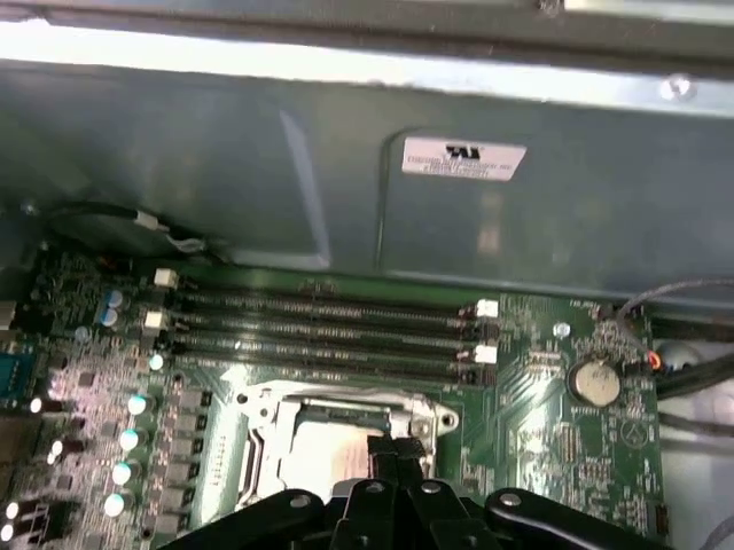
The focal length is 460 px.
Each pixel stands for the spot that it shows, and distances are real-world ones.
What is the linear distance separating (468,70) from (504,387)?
0.161m

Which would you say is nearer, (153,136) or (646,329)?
(153,136)

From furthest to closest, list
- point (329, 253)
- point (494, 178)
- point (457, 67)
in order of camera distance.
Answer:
1. point (329, 253)
2. point (494, 178)
3. point (457, 67)

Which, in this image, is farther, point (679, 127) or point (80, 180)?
point (80, 180)

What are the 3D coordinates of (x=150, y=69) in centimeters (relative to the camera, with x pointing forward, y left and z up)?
(10.3, 5.0, 4.8)

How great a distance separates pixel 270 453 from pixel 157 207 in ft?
0.370

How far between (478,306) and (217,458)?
135mm

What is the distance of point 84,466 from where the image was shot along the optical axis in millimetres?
200

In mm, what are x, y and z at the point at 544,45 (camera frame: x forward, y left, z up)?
(83, -33, 43)

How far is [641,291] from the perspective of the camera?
0.207 m

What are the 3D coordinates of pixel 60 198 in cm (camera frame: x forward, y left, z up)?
(17.0, 11.6, 3.1)

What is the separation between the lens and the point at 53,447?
7.58 inches

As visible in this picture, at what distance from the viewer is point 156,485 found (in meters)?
0.198

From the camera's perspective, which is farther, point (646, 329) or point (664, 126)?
point (646, 329)

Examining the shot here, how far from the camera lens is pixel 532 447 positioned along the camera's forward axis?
0.664 feet

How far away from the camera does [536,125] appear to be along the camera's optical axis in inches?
3.97

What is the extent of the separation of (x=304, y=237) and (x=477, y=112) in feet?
0.359

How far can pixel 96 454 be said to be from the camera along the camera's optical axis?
20.2 cm

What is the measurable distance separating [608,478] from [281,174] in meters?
0.189

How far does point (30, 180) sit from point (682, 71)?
194 millimetres

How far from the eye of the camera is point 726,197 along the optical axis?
123 mm

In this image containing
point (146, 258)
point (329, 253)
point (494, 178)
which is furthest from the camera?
point (146, 258)

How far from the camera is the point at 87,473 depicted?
7.86 inches
